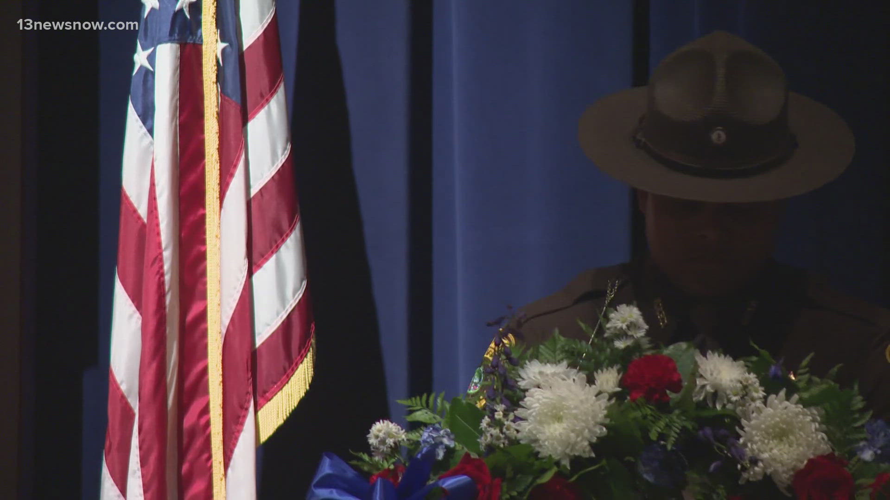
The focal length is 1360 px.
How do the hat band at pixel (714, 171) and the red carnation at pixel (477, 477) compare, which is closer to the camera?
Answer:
The red carnation.
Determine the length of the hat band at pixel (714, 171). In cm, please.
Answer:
21 cm.
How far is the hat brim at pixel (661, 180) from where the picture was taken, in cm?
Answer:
181 cm.
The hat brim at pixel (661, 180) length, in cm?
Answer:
37 cm.
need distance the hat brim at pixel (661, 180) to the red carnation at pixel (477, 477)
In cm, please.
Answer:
57 cm.
